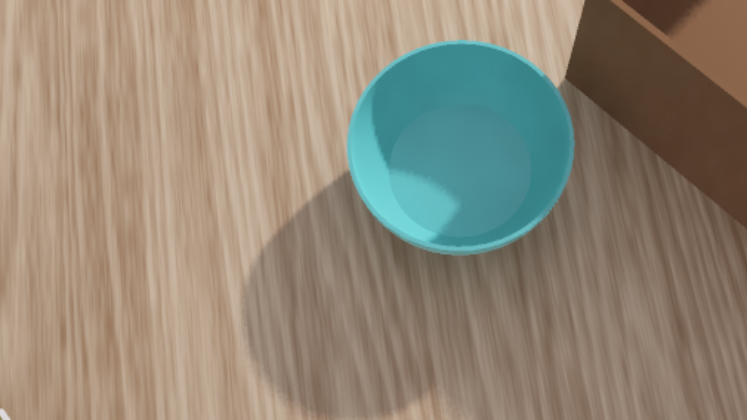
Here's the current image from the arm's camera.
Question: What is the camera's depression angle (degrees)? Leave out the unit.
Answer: 70

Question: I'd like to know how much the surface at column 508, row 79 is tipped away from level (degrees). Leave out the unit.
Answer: 68

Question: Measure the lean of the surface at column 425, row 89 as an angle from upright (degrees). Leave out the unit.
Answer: 33

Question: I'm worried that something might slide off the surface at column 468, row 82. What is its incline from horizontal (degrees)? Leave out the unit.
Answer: 57

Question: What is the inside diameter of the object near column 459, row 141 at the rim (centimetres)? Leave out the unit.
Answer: 9.0

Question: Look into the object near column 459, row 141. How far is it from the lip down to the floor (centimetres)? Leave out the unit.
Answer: 3.0

